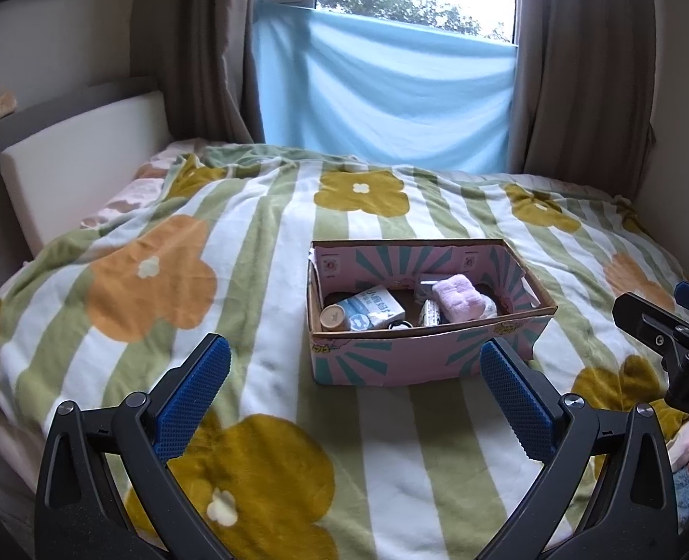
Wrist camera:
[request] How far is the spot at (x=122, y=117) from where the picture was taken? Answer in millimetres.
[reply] 605 millimetres.
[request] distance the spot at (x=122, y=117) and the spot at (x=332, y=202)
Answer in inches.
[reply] 28.0 inches.
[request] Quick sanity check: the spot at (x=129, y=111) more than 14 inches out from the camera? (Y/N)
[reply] Y.
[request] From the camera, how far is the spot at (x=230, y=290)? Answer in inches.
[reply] 18.1 inches.
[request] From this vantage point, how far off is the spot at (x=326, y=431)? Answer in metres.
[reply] 0.313 metres.
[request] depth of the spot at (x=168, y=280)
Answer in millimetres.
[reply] 434 millimetres.
